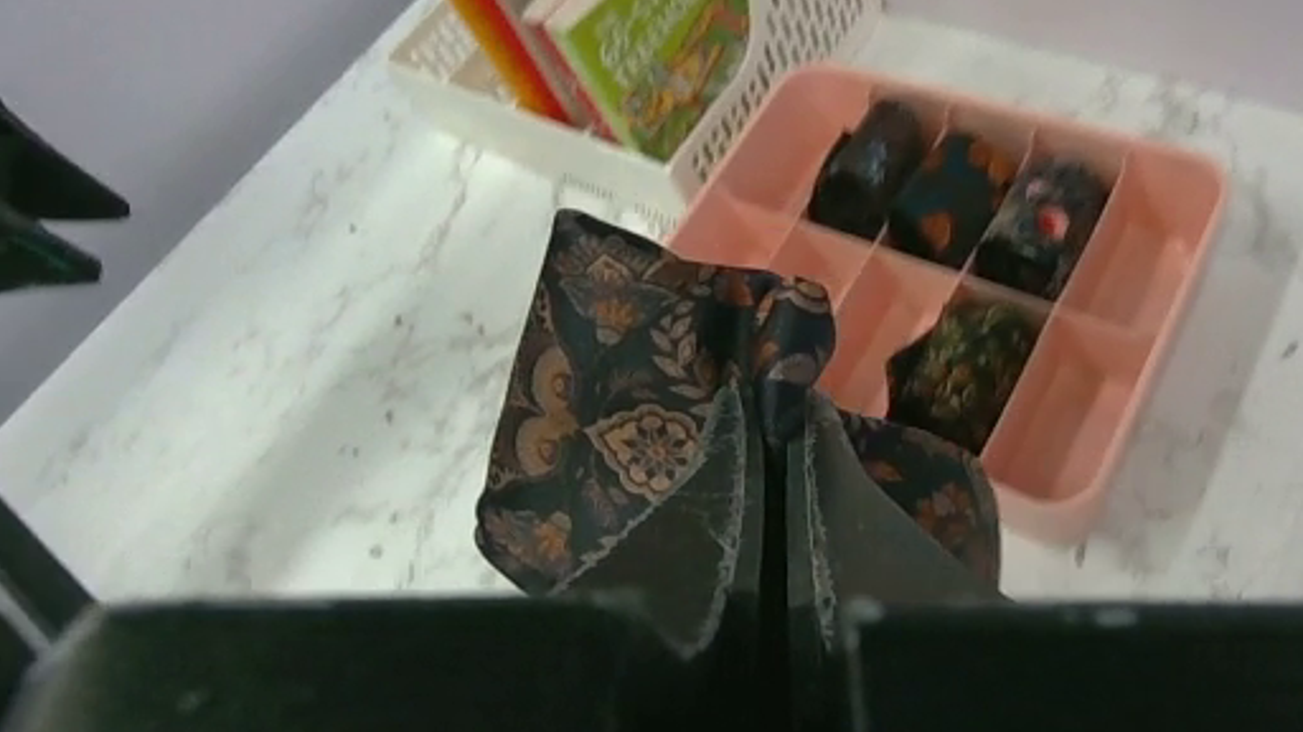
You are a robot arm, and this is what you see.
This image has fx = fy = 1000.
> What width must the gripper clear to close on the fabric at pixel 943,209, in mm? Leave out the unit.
51
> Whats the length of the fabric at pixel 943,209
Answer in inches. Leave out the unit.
3.2
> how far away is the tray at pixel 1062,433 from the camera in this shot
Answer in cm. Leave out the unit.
58.4
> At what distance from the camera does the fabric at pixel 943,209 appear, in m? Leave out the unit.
0.590
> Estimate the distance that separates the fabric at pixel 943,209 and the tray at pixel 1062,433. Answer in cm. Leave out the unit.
14.9
